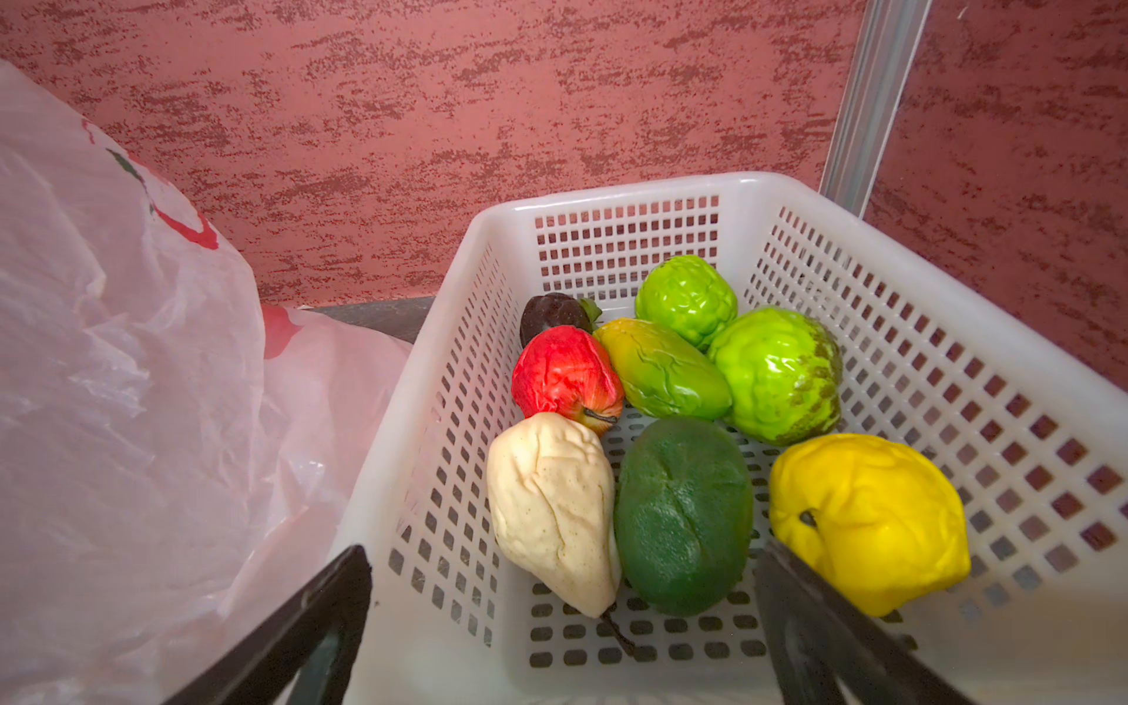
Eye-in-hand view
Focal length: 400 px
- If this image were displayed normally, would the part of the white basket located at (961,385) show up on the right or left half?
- right
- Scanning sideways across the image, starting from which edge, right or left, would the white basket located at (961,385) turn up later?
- left
